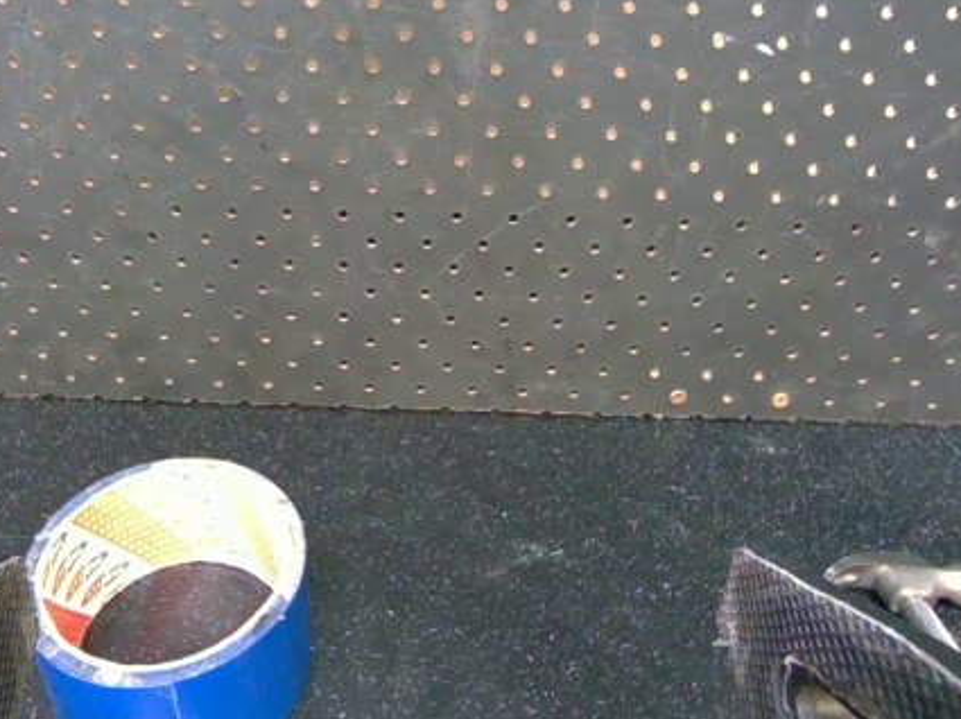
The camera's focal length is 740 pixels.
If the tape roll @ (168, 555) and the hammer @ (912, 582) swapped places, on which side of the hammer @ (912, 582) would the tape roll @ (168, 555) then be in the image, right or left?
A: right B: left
A
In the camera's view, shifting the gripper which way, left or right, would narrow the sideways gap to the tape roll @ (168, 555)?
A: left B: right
A
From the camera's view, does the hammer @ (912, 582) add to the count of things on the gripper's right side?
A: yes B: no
A
